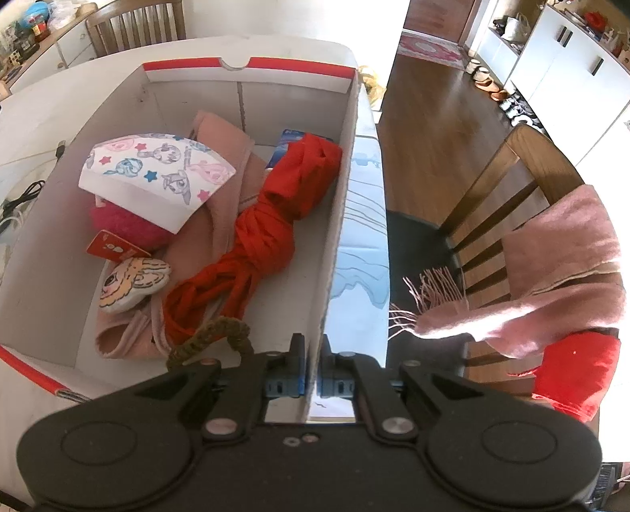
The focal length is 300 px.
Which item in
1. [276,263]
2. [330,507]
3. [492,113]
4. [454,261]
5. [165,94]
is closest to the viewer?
[330,507]

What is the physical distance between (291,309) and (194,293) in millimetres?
76

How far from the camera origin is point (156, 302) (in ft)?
0.611

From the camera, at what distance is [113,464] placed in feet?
0.114

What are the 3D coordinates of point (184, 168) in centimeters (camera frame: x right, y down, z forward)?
(-8.9, -6.0, 18.4)

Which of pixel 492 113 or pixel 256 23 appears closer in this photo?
pixel 256 23

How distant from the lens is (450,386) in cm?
7.1

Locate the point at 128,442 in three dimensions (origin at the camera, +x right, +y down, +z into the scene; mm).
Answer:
(-37, 36, 42)

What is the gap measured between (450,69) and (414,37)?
0.521 meters

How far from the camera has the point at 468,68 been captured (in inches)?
73.23

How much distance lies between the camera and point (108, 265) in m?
0.219

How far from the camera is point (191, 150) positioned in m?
0.193

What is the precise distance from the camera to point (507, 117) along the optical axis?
168.6 centimetres

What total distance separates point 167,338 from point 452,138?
1701mm

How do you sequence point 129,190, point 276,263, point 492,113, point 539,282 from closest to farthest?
1. point 129,190
2. point 276,263
3. point 539,282
4. point 492,113

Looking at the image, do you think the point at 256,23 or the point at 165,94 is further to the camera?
the point at 256,23

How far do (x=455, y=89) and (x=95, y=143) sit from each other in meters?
2.249

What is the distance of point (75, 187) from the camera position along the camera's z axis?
17.7 cm

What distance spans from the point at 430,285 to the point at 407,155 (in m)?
0.950

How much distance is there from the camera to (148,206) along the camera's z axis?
0.552ft

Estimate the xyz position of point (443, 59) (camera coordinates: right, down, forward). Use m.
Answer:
(1.068, -1.659, 1.932)

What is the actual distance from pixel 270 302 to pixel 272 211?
0.233 ft

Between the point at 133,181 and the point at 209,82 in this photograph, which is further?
the point at 209,82
